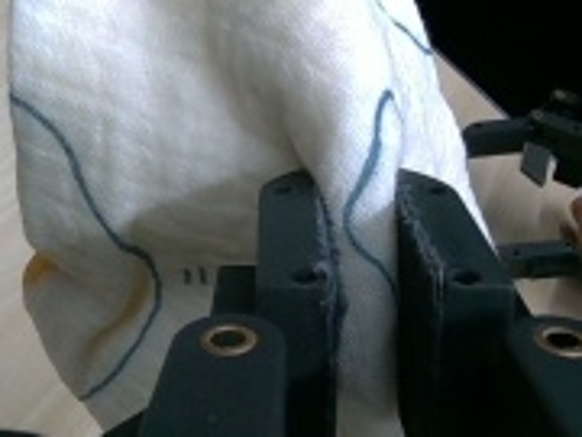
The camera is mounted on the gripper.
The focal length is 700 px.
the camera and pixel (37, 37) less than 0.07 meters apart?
no
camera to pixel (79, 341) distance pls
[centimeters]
14.0 centimeters
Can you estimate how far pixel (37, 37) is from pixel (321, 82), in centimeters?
4.7 centimeters
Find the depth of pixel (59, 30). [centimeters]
10.8 centimeters
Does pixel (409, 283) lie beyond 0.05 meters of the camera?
yes
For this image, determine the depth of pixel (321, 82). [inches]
3.7 inches
